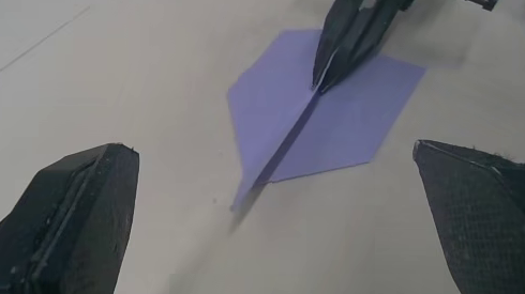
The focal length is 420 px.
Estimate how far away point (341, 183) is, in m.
0.210
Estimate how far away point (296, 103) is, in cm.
25.1
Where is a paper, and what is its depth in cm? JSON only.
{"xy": [346, 125], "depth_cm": 23.3}
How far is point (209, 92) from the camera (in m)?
0.272
